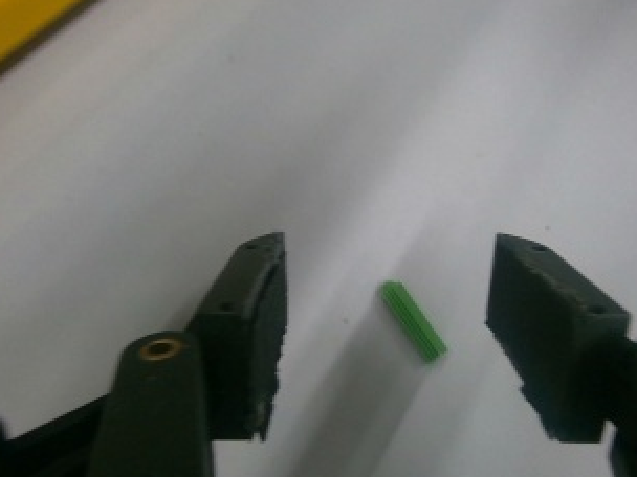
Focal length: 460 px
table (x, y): (556, 116)
